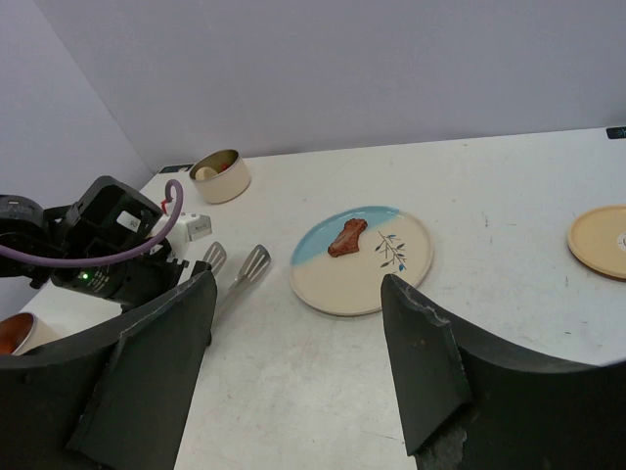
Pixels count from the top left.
Of the spot at (55,261) and the spot at (608,273), which is a longer way from the camera?
The spot at (608,273).

what's the gap in depth from the spot at (51,358) to the spot at (382,402)
About 32.8cm.

If I'm looking through this camera, how far away is the spot at (170,225)?
About 40.6cm.

Say which is more distant from the camera: the spot at (539,307) or the spot at (183,371).
The spot at (539,307).

Length of the straight line joining the spot at (183,371) and the spot at (382,402)?
About 32.8cm.

How far is it from the spot at (539,307) over to the spot at (55,261)?
About 48.8cm.

